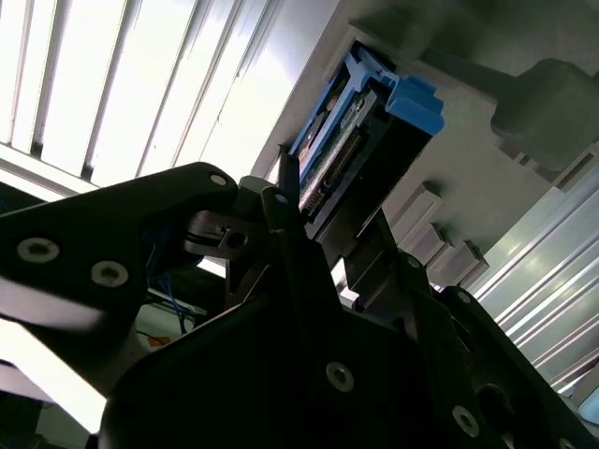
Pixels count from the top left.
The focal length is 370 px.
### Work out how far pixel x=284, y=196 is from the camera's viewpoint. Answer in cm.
Pixel x=284, y=196 sits about 12.4cm away.

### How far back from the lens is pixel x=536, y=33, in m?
0.230m or so.

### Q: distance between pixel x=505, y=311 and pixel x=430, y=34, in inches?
I'd say 10.5in.

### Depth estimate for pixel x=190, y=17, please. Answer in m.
About 0.237m.

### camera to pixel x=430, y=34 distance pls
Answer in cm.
23.2cm.

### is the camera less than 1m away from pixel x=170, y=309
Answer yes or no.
No.

